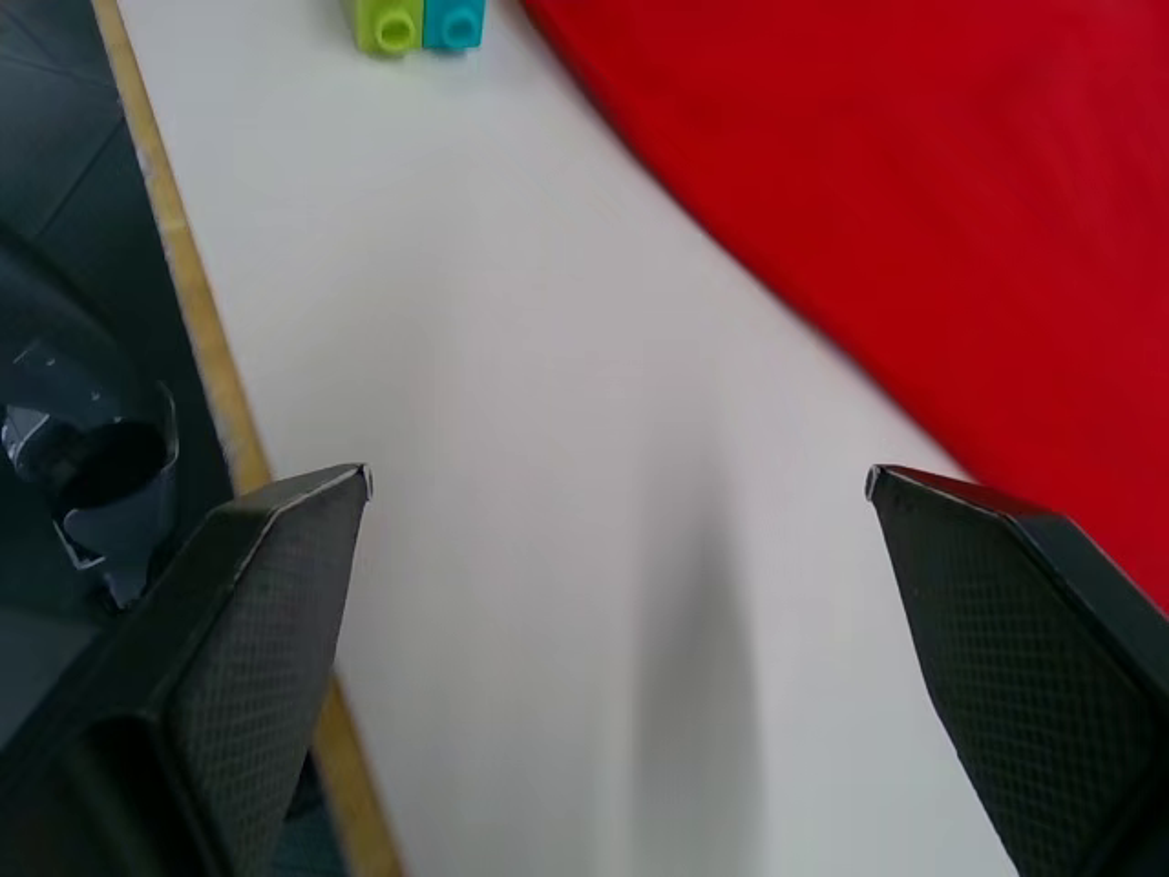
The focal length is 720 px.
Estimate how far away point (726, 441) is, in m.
0.15
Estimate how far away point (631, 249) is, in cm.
17.2
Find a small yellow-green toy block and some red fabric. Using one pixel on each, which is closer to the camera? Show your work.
Small yellow-green toy block: at (388, 26), depth ≈ 17.8 cm
Red fabric: at (842, 154), depth ≈ 20.3 cm
Comparison: 17.8 < 20.3
Closer to the camera: small yellow-green toy block
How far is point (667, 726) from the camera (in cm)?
11.6
